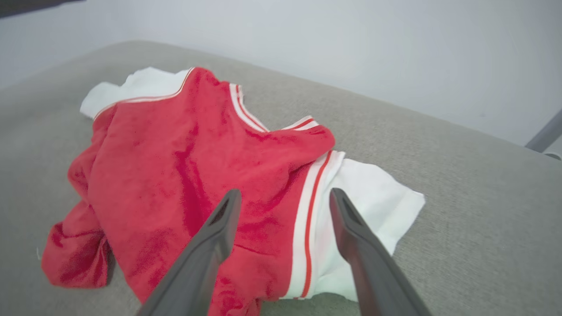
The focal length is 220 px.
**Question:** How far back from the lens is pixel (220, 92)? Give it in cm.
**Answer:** It's roughly 30.1 centimeters from the lens.

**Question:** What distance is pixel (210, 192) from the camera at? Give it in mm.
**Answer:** Its depth is about 198 millimeters.

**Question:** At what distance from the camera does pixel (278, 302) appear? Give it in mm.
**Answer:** The depth is 165 millimeters.

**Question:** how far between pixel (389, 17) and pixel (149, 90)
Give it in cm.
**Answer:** Looks like 44.6 centimeters.

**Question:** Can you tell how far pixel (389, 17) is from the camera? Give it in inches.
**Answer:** Estimated at 16.3 inches.

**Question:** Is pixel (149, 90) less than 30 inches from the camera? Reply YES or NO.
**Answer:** YES

